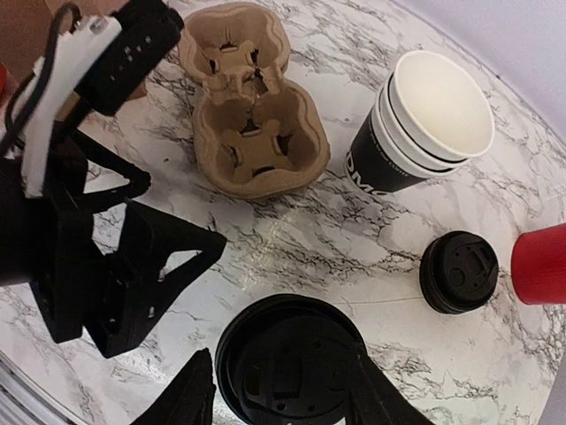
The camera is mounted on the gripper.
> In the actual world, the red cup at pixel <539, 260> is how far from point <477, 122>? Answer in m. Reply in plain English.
It's about 0.242 m.
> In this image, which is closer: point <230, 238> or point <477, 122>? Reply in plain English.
Going with point <477, 122>.
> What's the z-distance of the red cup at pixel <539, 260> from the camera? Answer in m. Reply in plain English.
Depth: 0.276 m.
